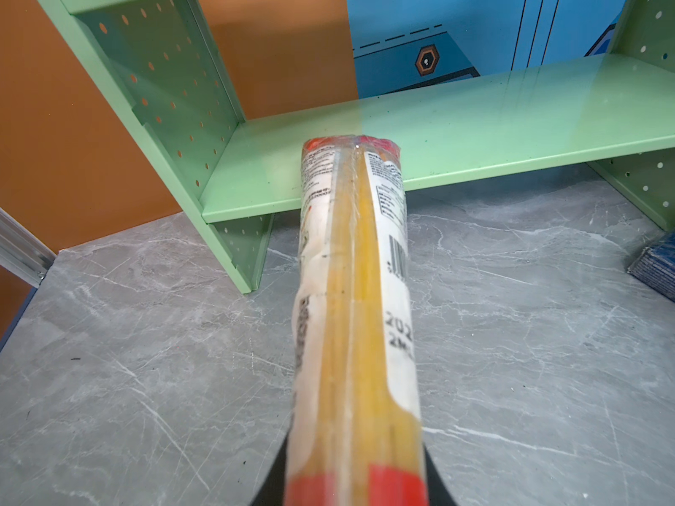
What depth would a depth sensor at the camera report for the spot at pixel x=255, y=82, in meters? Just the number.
0.451

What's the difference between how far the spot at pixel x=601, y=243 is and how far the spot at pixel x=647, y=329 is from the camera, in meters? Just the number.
0.066

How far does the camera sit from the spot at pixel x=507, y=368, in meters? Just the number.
0.247

